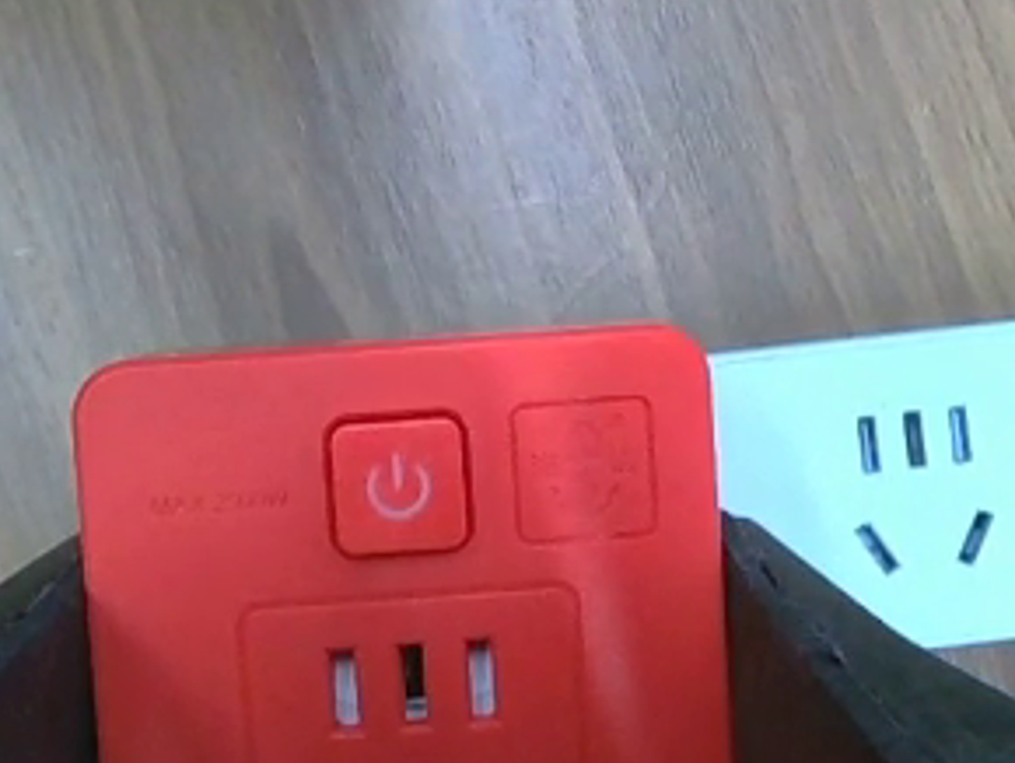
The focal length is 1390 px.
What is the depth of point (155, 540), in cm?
12.6
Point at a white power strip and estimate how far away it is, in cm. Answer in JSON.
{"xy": [1002, 481], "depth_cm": 19.0}
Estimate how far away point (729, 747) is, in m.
0.131
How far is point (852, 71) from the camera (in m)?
0.219
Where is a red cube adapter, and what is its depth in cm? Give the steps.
Location: (411, 610)
Edge pixels: (97, 677), (722, 631)
Size in pixels = √((722 − 97)² + (677 − 631)²) = 627 px
Real size ≈ 5.8 cm
Depth = focal length × real size / size in pixels = 1390 × 5.8 / 627 = 12.9 cm
